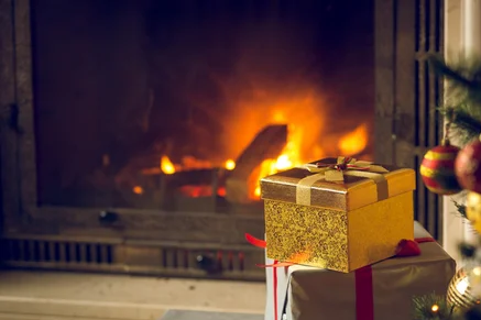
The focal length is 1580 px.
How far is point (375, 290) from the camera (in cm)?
150.1
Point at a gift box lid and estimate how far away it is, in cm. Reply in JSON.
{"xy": [338, 184], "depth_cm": 148.1}
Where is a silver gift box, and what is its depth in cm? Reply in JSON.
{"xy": [350, 306], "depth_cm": 150.0}
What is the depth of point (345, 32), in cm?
198.2
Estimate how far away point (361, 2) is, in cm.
196.2
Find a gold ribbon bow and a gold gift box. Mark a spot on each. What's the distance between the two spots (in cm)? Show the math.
Gold ribbon bow: at (339, 176), depth ≈ 149.3 cm
Gold gift box: at (338, 213), depth ≈ 147.8 cm
Gap in the image plane ≈ 3.6 cm
Depth gap = 149.3 − 147.8 = 1.5 cm
Straight-line distance = √(gap in the image plane² + depth gap²) = √(3.6² + 1.5²) = 3.9 cm
